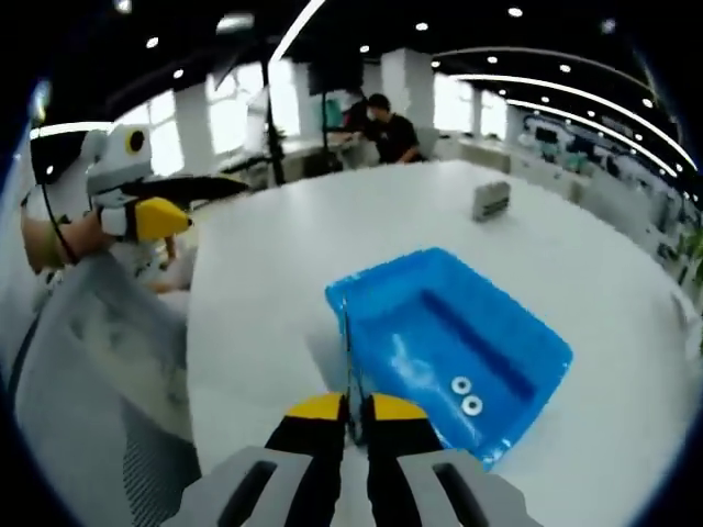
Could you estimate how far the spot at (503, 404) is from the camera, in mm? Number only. 134
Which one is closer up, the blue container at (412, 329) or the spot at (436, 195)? blue container at (412, 329)
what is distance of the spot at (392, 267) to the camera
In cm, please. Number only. 20.2
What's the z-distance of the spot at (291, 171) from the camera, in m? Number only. 2.378
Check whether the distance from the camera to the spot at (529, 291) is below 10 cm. no
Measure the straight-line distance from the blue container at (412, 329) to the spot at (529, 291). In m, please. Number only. 0.173
